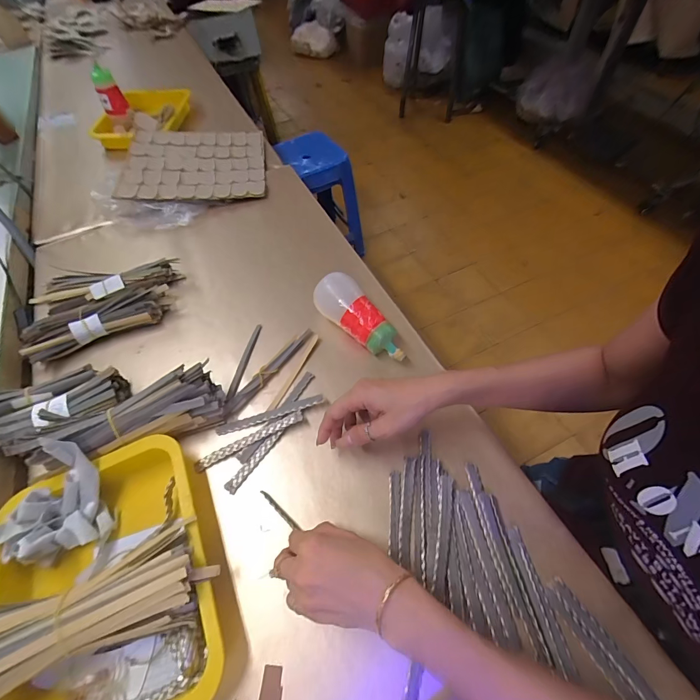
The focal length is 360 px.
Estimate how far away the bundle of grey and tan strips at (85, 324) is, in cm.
53.4
